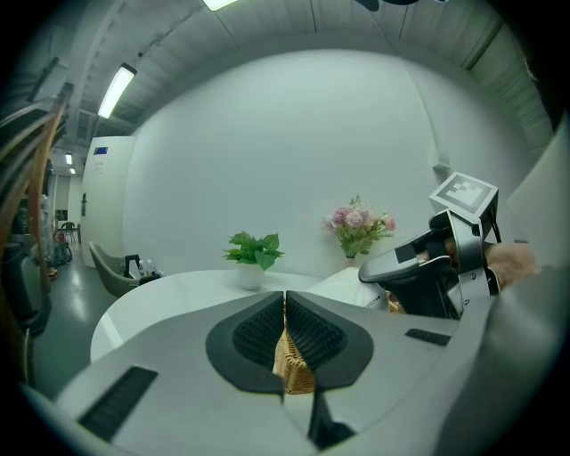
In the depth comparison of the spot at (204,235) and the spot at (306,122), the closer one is the spot at (306,122).
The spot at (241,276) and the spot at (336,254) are 38.3 centimeters apart.
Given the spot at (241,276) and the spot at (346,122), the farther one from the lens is the spot at (346,122).
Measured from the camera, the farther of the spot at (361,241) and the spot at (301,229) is the spot at (301,229).
